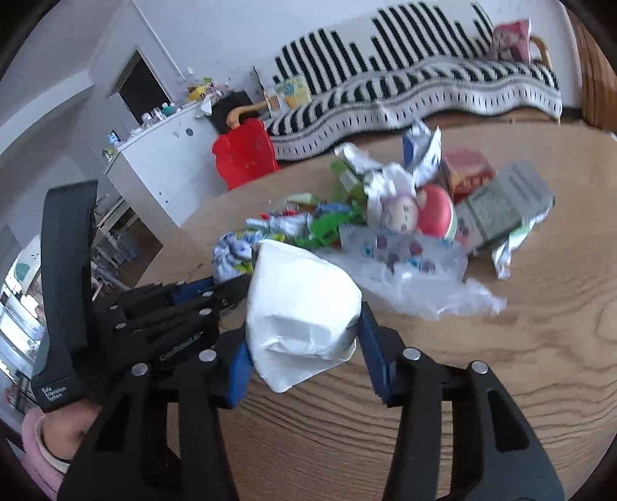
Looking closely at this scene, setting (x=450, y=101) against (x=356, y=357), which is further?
(x=450, y=101)

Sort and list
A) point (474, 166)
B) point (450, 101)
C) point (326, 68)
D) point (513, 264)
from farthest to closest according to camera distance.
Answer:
point (326, 68) > point (450, 101) > point (474, 166) > point (513, 264)

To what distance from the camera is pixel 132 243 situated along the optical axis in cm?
242.2

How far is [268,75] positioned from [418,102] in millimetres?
1057

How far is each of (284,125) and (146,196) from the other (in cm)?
85.9

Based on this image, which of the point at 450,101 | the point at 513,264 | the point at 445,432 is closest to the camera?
the point at 445,432

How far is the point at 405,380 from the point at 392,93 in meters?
0.96

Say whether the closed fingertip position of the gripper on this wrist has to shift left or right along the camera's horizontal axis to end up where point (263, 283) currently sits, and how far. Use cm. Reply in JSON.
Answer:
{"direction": "left", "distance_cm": 2.0}

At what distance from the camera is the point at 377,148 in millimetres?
379

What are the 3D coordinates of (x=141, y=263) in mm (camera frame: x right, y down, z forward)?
(-1921, 125, 2208)

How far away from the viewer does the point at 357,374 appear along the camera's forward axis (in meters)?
0.15

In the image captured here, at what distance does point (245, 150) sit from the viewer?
1.01 metres

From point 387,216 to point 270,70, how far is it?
5.221ft

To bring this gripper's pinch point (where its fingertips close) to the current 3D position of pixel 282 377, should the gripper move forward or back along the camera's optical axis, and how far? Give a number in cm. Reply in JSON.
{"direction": "back", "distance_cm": 2.9}

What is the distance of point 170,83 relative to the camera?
1.46m

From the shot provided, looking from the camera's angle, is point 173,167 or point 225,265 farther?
point 173,167

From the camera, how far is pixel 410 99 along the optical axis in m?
0.69

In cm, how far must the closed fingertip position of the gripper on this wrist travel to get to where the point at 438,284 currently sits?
8.7

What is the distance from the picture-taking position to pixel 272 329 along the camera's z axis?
91mm

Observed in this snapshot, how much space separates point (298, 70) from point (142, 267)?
237.3cm

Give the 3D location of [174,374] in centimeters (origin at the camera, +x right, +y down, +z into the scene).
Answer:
(-4.6, 4.1, 6.3)

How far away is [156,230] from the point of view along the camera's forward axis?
51.02 inches

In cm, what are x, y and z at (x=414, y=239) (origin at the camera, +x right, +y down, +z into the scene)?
(7.6, -0.9, 16.0)

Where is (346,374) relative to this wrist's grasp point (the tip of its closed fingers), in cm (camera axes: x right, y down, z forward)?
(2.5, 5.0, 2.3)

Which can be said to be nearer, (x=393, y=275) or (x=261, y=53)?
(x=393, y=275)

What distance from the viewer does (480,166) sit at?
0.20m

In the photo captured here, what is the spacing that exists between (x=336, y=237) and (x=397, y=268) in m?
0.08
